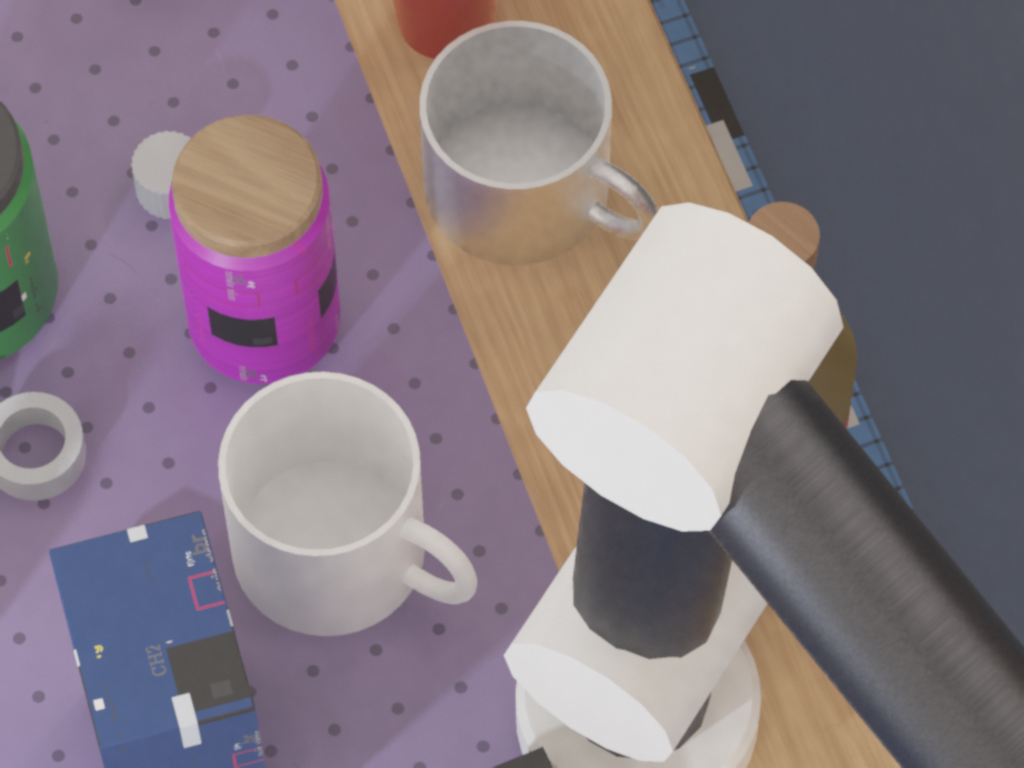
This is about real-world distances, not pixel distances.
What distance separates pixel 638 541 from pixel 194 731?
0.746ft

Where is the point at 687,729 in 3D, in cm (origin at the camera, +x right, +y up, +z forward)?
(7.9, -15.5, 195.8)

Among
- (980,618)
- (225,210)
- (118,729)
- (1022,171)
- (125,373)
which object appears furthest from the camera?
(1022,171)

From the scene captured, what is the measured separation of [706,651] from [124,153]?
44.8 centimetres

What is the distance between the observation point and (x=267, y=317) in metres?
2.019

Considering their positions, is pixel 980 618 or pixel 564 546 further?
pixel 564 546

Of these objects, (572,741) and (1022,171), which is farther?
(1022,171)

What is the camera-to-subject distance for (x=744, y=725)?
1.976m

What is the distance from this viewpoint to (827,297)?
1646mm

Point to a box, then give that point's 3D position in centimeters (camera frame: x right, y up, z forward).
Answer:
(158, 648), at (-15.0, -11.2, 184.8)

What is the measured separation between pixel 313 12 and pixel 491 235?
16.9 centimetres

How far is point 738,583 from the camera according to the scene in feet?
6.172

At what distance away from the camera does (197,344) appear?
208.1 centimetres

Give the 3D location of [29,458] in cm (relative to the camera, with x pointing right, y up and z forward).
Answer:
(-23.0, -3.5, 207.3)

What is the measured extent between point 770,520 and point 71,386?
0.557m

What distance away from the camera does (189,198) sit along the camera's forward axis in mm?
1967

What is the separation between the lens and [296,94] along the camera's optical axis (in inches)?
84.93

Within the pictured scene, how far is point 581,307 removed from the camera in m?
2.107
